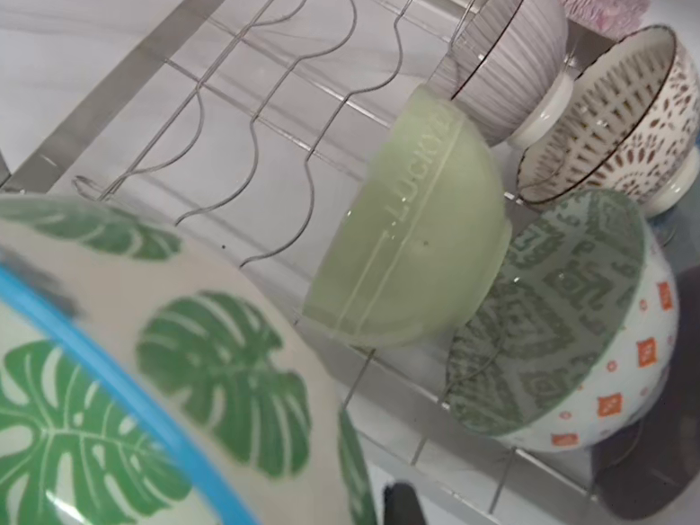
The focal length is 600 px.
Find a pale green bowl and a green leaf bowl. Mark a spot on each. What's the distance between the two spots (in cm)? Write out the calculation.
Pale green bowl: at (406, 274), depth ≈ 22.6 cm
Green leaf bowl: at (16, 439), depth ≈ 12.7 cm
Difference in the image plane ≈ 9.2 cm
Depth difference = 22.6 − 12.7 = 9.9 cm
Distance = √(difference in the image plane² + depth difference²) = √(9.2² + 9.9²) = 13.5 cm
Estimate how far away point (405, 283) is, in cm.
22.7
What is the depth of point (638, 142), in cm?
28.3
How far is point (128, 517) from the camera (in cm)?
13.1
